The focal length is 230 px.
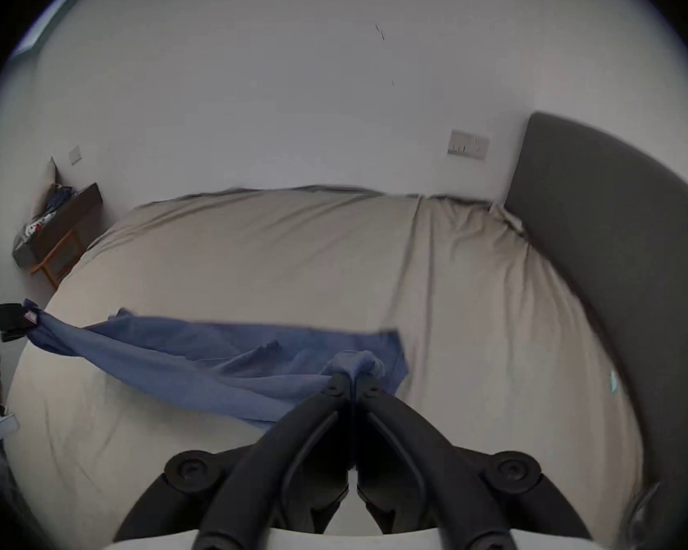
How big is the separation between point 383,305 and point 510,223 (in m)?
0.722

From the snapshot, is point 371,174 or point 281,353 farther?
point 371,174

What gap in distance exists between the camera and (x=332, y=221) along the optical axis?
0.702 meters

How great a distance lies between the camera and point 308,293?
1.555ft

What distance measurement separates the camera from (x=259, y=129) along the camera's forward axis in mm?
733

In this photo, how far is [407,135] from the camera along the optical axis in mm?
749

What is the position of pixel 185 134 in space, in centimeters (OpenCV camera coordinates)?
(-67.7, -59.8, 70.6)

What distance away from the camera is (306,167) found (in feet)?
2.783

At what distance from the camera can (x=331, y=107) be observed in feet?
2.261

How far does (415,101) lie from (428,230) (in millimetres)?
494

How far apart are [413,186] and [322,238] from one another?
0.512 meters

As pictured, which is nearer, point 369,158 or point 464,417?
point 464,417

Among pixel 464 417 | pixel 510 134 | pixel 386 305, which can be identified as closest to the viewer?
pixel 464 417

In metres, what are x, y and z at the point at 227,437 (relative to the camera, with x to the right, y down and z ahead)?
(-0.171, 0.231, 0.248)

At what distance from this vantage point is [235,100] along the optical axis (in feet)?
2.110

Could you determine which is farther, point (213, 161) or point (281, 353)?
point (213, 161)

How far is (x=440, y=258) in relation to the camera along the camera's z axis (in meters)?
0.573

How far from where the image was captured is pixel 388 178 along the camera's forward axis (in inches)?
34.37

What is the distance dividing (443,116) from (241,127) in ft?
2.526

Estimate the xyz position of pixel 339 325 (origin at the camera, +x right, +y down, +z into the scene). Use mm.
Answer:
(-8, 93, 415)

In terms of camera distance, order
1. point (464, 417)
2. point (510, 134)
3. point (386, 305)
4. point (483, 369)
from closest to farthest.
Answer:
point (464, 417) → point (483, 369) → point (386, 305) → point (510, 134)

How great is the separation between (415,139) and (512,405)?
2.899ft

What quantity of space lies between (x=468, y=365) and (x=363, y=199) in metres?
0.684
